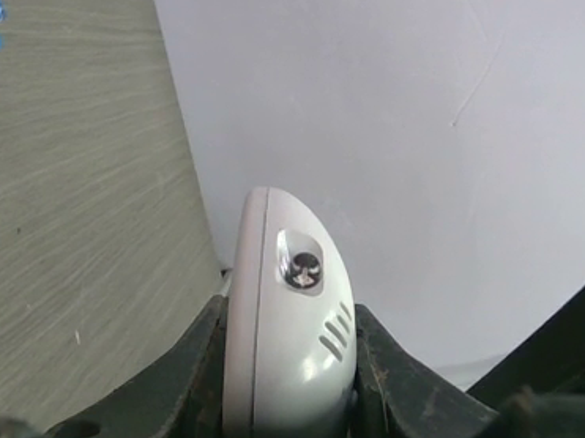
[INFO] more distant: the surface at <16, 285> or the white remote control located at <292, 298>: surface at <16, 285>
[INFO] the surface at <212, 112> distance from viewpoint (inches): 28.9
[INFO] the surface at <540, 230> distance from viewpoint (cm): 74.9
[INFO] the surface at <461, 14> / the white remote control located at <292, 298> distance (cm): 67.1
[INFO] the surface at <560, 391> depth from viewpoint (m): 0.167
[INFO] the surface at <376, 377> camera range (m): 0.094
